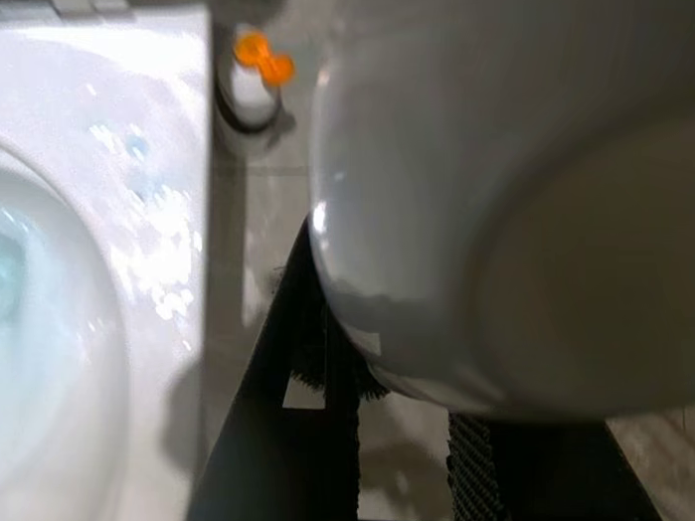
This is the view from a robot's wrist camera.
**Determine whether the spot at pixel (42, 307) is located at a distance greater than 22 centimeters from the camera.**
yes

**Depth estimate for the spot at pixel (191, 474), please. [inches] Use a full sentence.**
The spot at pixel (191, 474) sits 15.5 inches from the camera.

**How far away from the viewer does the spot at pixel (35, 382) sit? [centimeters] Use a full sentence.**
The range from the camera to the spot at pixel (35, 382) is 52.8 centimeters.

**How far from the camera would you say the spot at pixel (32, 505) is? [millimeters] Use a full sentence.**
The camera sees the spot at pixel (32, 505) at a depth of 490 millimeters.

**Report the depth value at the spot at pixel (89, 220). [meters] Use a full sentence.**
The distance from the camera to the spot at pixel (89, 220) is 0.390 meters.

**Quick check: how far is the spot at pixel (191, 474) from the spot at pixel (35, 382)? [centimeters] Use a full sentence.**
The spot at pixel (191, 474) and the spot at pixel (35, 382) sit about 21.3 centimeters from each other.

